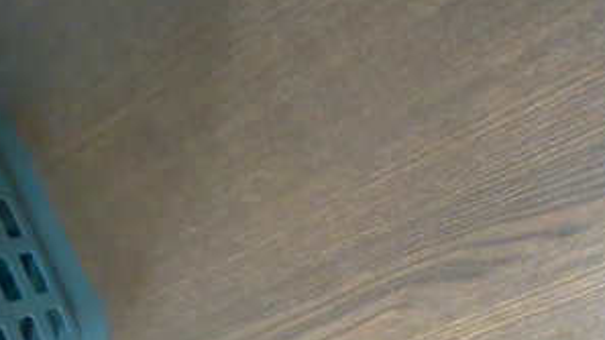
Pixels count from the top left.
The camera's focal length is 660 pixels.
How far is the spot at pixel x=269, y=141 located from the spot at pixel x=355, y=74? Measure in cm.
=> Around 6.3 centimeters.
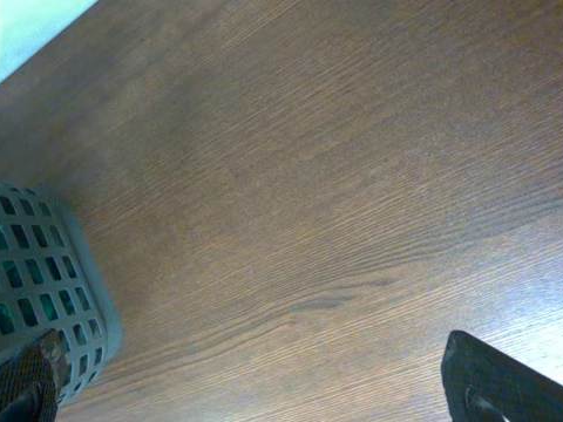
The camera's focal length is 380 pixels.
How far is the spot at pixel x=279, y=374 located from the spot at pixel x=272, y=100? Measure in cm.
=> Around 26.9 centimeters.
